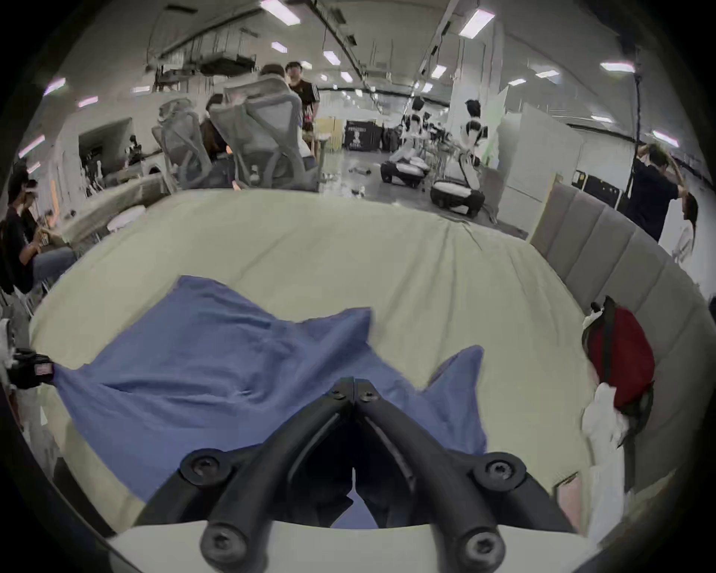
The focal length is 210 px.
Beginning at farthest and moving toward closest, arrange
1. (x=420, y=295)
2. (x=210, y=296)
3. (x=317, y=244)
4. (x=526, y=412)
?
1. (x=317, y=244)
2. (x=420, y=295)
3. (x=210, y=296)
4. (x=526, y=412)

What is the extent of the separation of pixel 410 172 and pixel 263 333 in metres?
3.39

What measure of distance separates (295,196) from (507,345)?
88.6 centimetres

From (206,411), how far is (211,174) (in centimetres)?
163.3

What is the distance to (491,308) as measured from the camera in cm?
40.4

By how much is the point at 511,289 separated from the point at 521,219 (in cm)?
268.7

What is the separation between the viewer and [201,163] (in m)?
1.05

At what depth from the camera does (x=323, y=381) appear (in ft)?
0.80

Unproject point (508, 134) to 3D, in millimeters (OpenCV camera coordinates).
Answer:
(2069, -2104, 1925)

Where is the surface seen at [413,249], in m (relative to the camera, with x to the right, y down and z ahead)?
(0.148, -0.101, 0.553)

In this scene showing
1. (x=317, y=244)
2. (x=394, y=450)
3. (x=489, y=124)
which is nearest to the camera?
(x=394, y=450)

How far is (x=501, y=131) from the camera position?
211.7 cm

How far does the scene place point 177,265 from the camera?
39.4 centimetres

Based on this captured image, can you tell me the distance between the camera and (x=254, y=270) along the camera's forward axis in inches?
16.27

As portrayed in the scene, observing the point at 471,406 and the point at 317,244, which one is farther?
the point at 317,244

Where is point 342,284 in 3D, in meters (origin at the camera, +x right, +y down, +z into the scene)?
(-0.031, -0.004, 0.411)

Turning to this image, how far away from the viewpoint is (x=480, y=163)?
6.988 feet

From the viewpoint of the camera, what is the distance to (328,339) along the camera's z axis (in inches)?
11.08

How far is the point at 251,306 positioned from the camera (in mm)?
319

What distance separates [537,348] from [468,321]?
17.7 cm

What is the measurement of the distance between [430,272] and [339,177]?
332.7 cm

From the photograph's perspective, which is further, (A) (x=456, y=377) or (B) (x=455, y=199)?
(B) (x=455, y=199)

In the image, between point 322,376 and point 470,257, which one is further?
point 470,257
